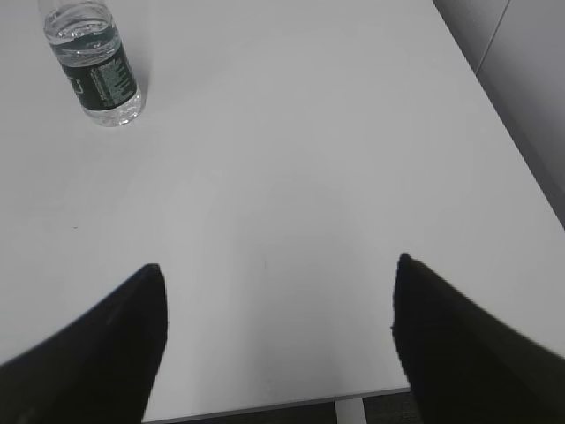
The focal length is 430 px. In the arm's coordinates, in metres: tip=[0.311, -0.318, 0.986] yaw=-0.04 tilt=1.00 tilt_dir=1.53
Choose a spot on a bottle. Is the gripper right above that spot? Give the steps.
Bottle: at (95, 67)
Spot straight below the gripper: (278, 402)
Gap right in the image: about -0.162 m
Gap up in the image: about 0.272 m
Image right, in the arm's axes = (cos(yaw), sin(yaw)) = (cos(-0.04), sin(-0.04)) = (0.999, -0.040)
Image up, in the arm's axes = (-sin(yaw), cos(yaw)) = (0.040, 0.999)
Move = gap right * image right + gap up * image up = -0.162 * (0.999, -0.040) + 0.272 * (0.040, 0.999) = (-0.151, 0.278) m
Target = tip + move = (0.311, -0.318) + (-0.151, 0.278) = (0.160, -0.040) m
Length of the move = sqrt((-0.151)^2 + 0.278^2) = 0.316 m
Lined up (within 0.02 m)? 0.316 >= 0.02, so no
